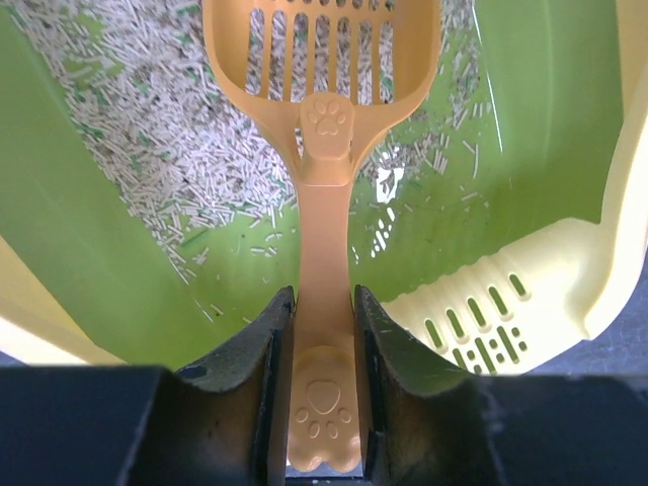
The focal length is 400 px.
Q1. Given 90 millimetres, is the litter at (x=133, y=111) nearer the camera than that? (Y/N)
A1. N.

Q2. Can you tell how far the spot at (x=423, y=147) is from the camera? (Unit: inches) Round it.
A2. Approximately 10 inches.

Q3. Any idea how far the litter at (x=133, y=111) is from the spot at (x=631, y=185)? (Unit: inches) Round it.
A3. Roughly 9 inches in a straight line.

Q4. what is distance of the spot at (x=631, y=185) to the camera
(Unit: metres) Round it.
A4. I'd say 0.16 metres.

